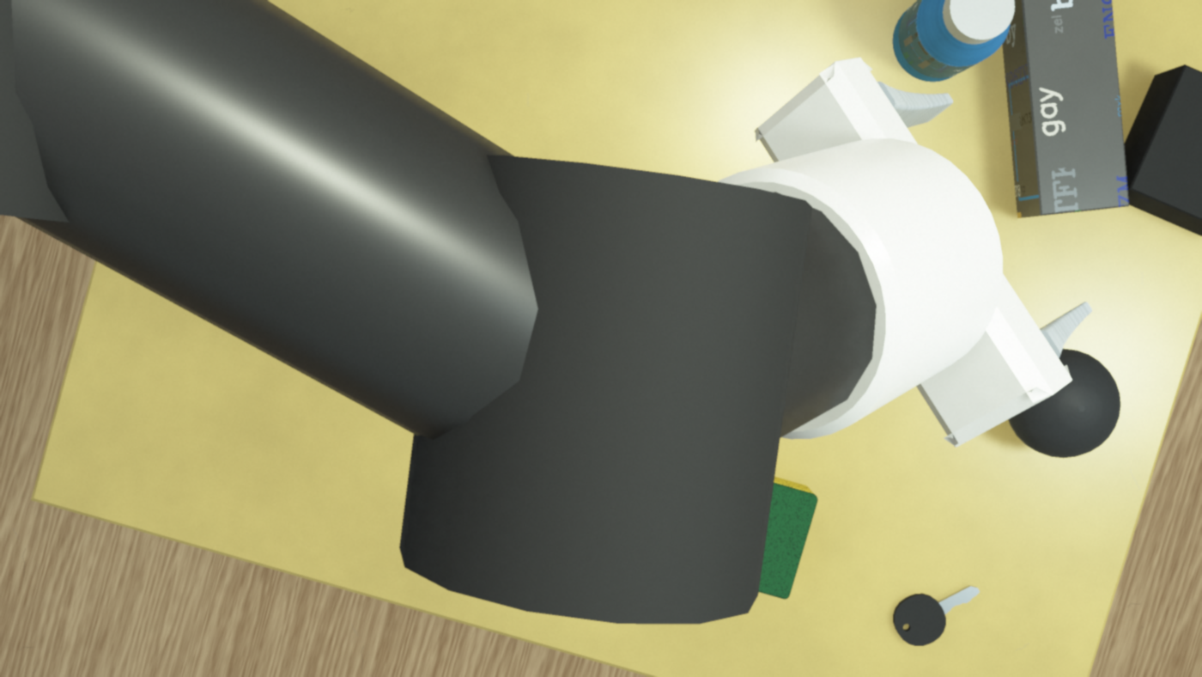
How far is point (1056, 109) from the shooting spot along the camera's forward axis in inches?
26.25

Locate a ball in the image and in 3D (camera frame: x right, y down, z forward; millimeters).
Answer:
(1072,411), at (235, 36, 657)

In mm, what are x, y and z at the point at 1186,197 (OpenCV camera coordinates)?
(297, -72, 669)

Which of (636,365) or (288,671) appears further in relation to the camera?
(288,671)

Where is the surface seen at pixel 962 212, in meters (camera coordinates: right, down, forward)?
(0.099, -0.034, 0.360)

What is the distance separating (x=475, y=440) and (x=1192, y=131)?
0.534m

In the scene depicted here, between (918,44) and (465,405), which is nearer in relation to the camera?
(465,405)

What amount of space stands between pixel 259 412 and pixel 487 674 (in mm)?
740

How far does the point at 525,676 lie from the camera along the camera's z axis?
1.382 meters

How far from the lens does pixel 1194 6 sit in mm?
702

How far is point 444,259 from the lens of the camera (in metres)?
0.250

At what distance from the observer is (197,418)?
71.5 centimetres

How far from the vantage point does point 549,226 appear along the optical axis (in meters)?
0.255

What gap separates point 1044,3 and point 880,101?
0.311m

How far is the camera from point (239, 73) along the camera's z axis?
9.45 inches

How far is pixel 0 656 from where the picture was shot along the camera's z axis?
54.40 inches

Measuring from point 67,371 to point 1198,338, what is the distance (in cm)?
111.5

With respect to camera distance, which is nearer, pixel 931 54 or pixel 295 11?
pixel 931 54
